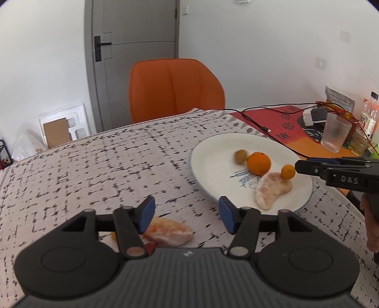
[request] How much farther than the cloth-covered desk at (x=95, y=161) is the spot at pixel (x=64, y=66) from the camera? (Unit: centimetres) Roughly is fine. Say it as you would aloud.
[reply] seventy-four centimetres
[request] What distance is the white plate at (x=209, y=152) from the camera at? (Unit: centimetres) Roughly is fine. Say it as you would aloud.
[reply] thirty centimetres
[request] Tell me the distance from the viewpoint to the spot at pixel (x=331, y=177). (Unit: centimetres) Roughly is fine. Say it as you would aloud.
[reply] fourteen centimetres
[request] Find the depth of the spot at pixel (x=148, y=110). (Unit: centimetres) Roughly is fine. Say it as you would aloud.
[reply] sixty-five centimetres
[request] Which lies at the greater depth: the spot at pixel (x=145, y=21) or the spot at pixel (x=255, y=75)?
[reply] the spot at pixel (x=145, y=21)
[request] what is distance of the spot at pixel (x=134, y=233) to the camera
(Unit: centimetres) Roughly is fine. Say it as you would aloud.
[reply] seven centimetres
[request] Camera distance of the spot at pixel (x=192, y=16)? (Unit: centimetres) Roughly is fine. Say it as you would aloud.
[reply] one hundred fifteen centimetres
